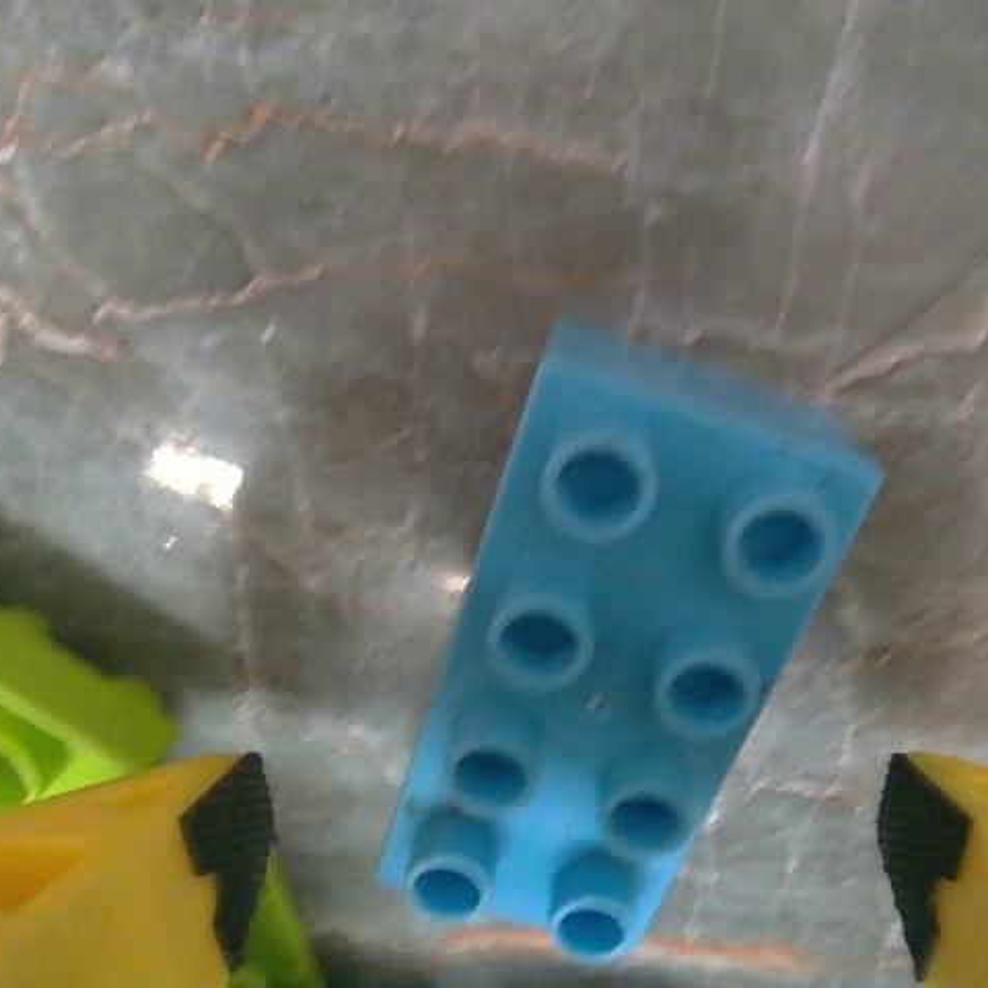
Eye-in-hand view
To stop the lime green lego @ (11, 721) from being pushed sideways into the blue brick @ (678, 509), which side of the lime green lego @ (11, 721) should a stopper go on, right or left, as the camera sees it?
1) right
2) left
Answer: 1
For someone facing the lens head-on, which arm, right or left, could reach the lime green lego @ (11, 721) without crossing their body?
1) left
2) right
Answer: 2
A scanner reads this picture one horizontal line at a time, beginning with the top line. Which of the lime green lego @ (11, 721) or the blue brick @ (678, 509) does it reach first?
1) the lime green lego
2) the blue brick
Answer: 2
